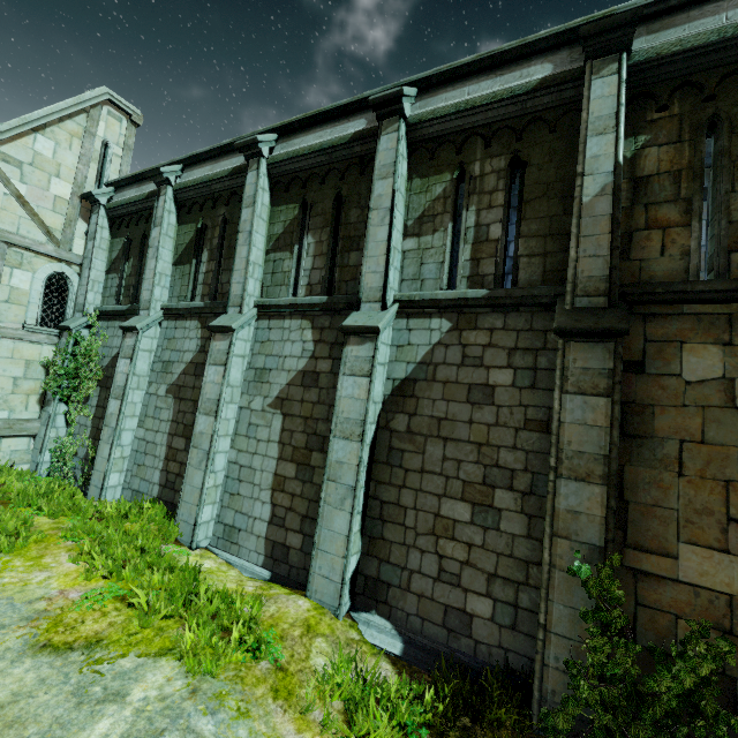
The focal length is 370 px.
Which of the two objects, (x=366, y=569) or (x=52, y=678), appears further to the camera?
(x=366, y=569)

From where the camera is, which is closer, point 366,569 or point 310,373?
point 366,569

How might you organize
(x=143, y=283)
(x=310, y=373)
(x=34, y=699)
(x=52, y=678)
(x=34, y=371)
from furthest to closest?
(x=34, y=371) > (x=143, y=283) > (x=310, y=373) > (x=52, y=678) > (x=34, y=699)

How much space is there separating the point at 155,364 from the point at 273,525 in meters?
6.04

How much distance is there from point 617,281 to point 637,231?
3.46 feet

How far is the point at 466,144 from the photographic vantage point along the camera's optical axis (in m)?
6.98

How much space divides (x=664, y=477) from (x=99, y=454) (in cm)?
1229

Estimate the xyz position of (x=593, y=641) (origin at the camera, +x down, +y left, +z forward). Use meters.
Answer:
(3.14, -2.59, 4.25)

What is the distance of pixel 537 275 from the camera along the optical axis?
6113 millimetres

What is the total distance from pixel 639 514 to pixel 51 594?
8.47 meters

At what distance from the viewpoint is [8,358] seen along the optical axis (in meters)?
11.2

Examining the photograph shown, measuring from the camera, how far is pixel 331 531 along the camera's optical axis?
6340 mm

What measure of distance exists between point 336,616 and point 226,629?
177 centimetres

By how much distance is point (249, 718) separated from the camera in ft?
13.2

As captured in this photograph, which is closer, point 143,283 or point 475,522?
point 475,522

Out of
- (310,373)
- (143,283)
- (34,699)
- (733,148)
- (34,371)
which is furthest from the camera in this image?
(34,371)

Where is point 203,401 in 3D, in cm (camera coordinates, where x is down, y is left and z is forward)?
(75, 379, 845)

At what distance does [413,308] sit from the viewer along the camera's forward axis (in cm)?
700

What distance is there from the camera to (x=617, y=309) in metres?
5.13

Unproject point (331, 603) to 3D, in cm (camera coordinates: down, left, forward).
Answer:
(387, 62, 609)

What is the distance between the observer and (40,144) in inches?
458

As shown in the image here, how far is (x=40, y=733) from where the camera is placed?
3.43 meters

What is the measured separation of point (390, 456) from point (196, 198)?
9.29 m
